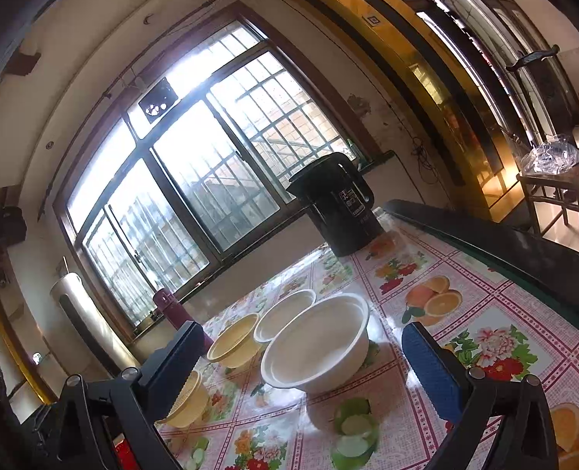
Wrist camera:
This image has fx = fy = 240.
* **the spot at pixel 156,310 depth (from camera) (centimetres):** 177
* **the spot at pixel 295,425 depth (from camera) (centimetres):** 20
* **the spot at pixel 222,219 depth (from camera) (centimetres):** 175
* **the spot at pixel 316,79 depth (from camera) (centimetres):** 130
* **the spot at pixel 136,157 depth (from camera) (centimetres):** 157
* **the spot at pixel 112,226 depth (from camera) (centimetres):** 167
